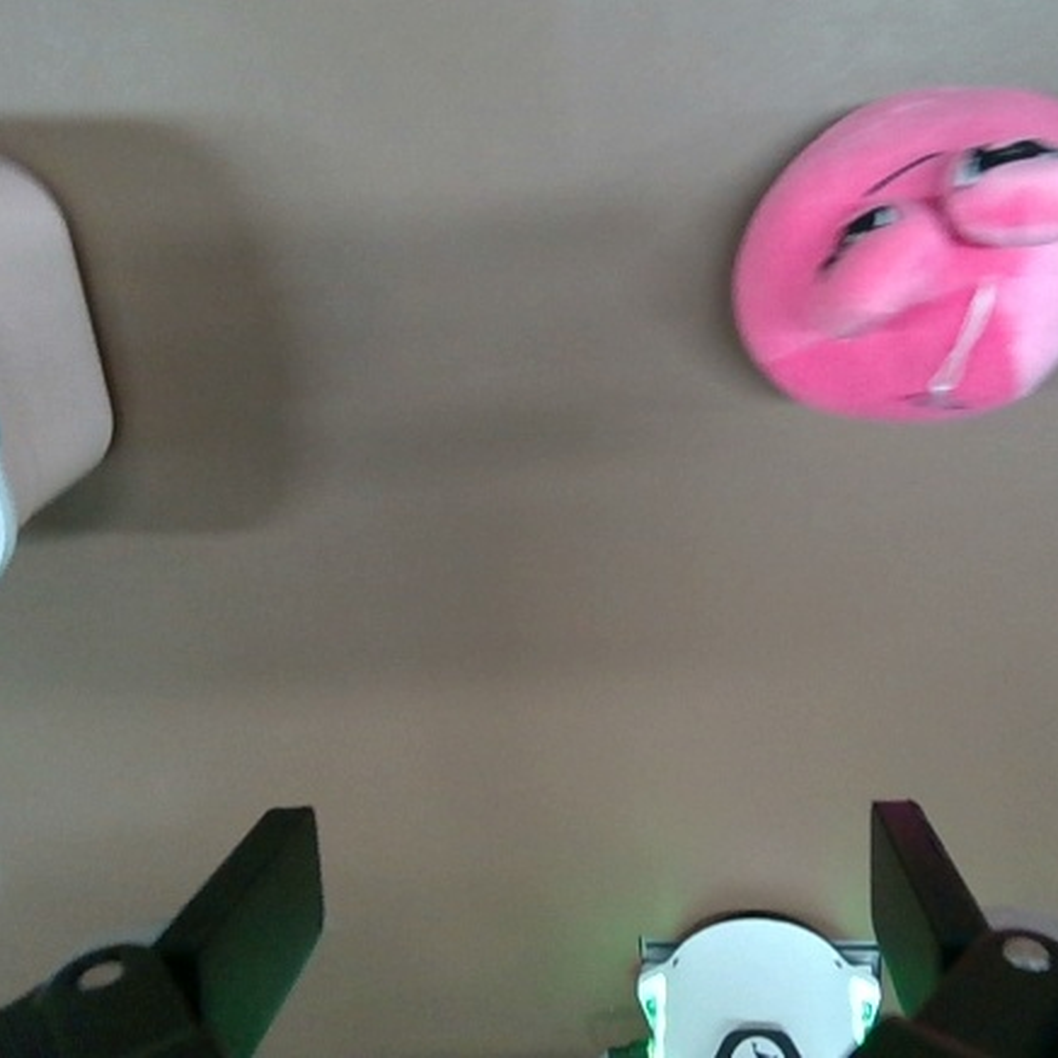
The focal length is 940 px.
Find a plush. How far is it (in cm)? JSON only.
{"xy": [930, 257], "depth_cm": 34.6}
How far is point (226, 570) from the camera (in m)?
0.632
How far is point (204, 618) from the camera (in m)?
0.649
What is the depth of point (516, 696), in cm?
65.5
